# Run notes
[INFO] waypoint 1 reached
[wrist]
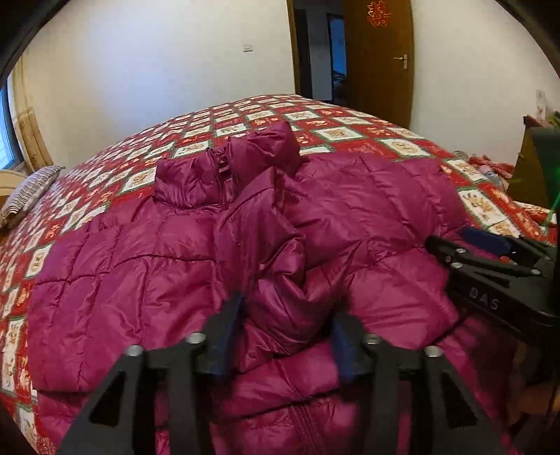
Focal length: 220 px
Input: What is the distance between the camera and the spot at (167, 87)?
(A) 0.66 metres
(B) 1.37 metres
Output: B
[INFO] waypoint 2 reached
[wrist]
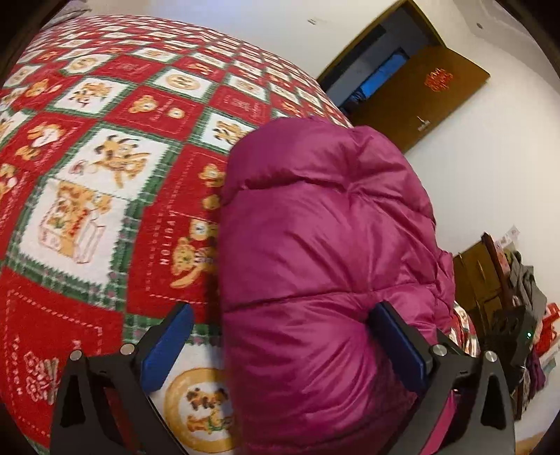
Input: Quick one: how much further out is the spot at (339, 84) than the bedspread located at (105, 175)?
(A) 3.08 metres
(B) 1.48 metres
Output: A
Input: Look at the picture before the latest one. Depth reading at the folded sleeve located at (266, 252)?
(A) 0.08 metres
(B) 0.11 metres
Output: B
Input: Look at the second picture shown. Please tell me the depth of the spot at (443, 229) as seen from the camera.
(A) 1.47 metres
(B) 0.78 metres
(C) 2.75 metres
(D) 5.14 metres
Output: A
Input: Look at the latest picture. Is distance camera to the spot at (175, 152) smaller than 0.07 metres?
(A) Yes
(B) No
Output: B
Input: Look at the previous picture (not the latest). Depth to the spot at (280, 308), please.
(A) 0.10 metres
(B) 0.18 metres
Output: A
